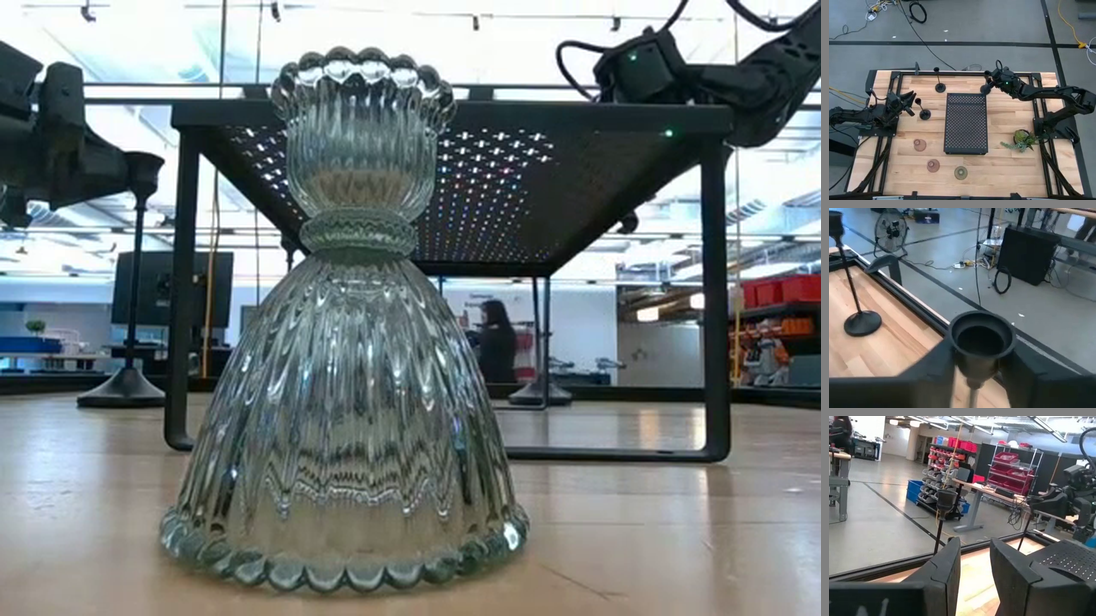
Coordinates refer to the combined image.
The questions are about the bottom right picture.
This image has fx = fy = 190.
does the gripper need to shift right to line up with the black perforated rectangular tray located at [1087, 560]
Yes.

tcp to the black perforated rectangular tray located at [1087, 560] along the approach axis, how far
183mm.

